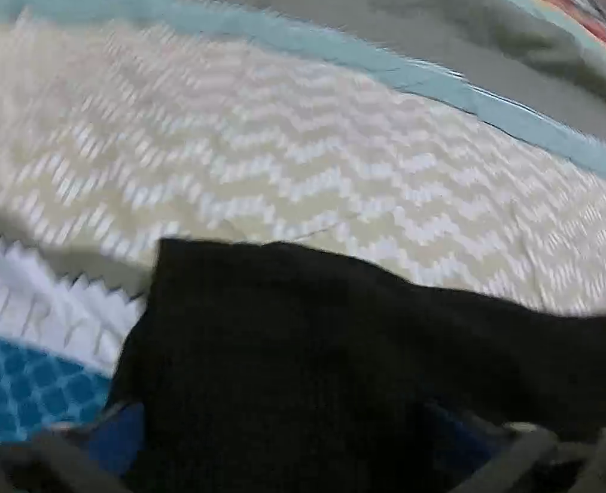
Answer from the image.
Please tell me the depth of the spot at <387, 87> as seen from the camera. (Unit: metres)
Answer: 0.391 metres
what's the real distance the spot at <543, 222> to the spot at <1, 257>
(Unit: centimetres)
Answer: 37.0 centimetres
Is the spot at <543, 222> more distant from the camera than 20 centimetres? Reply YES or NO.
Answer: YES
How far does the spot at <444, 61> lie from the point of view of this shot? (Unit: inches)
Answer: 19.3 inches
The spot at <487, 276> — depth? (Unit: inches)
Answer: 10.1 inches
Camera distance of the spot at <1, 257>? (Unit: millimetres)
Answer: 172 millimetres
